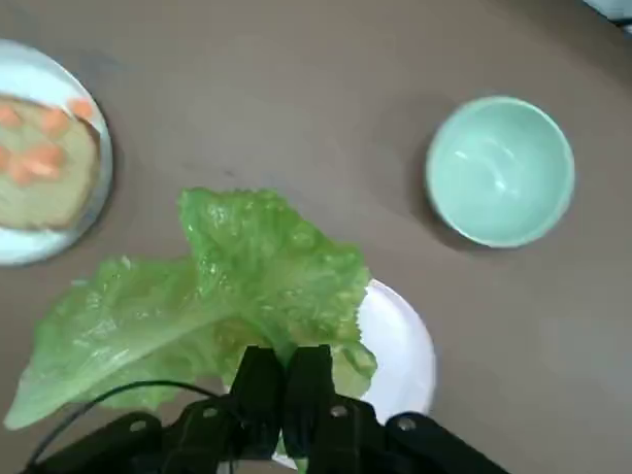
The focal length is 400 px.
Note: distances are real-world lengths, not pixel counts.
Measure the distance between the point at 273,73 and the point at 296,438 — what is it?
0.33 m

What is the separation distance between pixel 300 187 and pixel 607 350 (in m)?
0.34

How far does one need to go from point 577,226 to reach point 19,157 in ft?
1.66

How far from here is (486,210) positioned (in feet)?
1.19

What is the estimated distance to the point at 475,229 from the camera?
0.35 m

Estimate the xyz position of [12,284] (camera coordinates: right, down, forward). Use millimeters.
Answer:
(-273, 43, 353)

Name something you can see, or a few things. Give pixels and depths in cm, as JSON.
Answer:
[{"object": "white plate", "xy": [97, 201], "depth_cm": 34.3}, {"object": "sauced bread slice", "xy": [27, 170], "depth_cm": 32.6}]

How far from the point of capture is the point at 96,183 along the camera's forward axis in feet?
1.11

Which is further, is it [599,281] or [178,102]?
[599,281]

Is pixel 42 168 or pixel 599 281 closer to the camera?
pixel 42 168

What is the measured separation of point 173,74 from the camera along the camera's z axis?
0.36 metres

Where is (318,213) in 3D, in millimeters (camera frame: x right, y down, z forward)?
(2, -21, 368)

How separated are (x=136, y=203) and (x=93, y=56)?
13.7cm

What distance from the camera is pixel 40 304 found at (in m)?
0.35

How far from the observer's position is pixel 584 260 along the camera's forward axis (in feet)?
1.26

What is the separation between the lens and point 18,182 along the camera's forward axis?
327 mm

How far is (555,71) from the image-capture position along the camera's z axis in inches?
14.90
